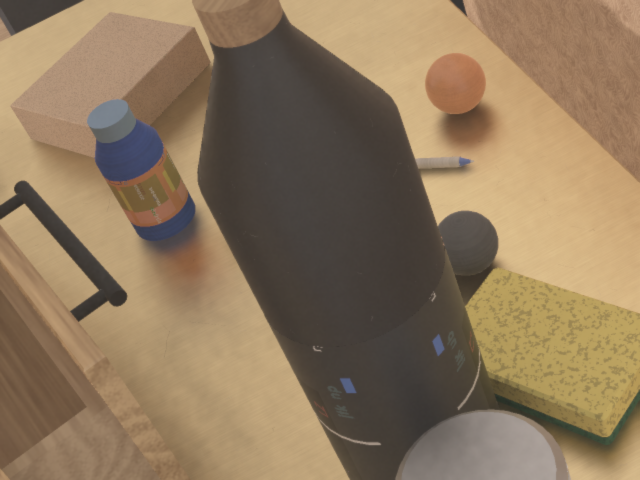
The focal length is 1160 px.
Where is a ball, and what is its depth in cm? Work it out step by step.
Position in the image: (455, 83)
Edges: (425, 83), (485, 83)
Span in the image = 485 - 425 = 60 px
Real span: about 4.1 cm
Distance from the camera = focal length * real span / span in the image = 1160 * 4.1 / 60 = 79.3 cm
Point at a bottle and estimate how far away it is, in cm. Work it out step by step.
Position in the image: (335, 237)
Edges: (235, 259), (426, 194)
Span in the image = sqrt((426 - 235)^2 + (259 - 194)^2) = 202 px
Real span: about 8.5 cm
Distance from the camera = focal length * real span / span in the image = 1160 * 8.5 / 202 = 48.8 cm
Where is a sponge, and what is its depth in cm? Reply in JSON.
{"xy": [558, 353], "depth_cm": 62.6}
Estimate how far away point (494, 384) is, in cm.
63.4
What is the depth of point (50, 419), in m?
0.721
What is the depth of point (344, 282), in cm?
47.2
